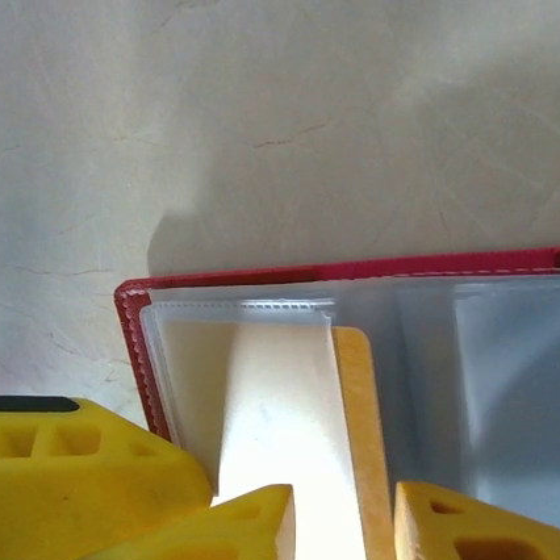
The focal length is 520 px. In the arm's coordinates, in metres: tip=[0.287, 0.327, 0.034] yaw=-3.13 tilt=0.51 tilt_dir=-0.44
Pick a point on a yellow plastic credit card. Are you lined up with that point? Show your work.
Yellow plastic credit card: pixel (367, 454)
Spot straight below the gripper: (359, 492)
Gap right in the image ≈ 0.002 m
Gap up in the image ≈ 0.009 m
Image right, in the arm's axes = (cos(yaw), sin(yaw)) = (cos(-3.13), sin(-3.13)) = (-1.000, -0.012)
Image up, in the arm's axes = (-sin(yaw), cos(yaw)) = (0.012, -1.000)
Move = gap right × image right + gap up × image up = 0.002 × (-1.000, -0.012) + 0.009 × (0.012, -1.000) = (-0.002, -0.009) m
Goal = tip + move = (0.287, 0.327) + (-0.002, -0.009) = (0.285, 0.318) m
Length of the move = √((-0.002)² + (-0.009)²) = 0.009 m
Lined up (within 0.02 m)? 0.009 < 0.02, so yes
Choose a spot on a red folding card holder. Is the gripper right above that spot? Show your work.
Red folding card holder: pixel (448, 264)
Spot straight below the gripper: (359, 492)
Gap right in the image ≈ 0.012 m
Gap up in the image ≈ 0.043 m
Image right, in the arm's axes = (cos(yaw), sin(yaw)) = (cos(-3.13), sin(-3.13)) = (-1.000, -0.012)
Image up, in the arm's axes = (-sin(yaw), cos(yaw)) = (0.012, -1.000)
Move = gap right × image right + gap up × image up = 0.012 × (-1.000, -0.012) + 0.043 × (0.012, -1.000) = (-0.011, -0.043) m
Goal = tip + move = (0.287, 0.327) + (-0.011, -0.043) = (0.276, 0.284) m
Length of the move = √((-0.011)² + (-0.043)²) = 0.044 m
Lined up (within 0.02 m)? 0.044 ≥ 0.02, so no
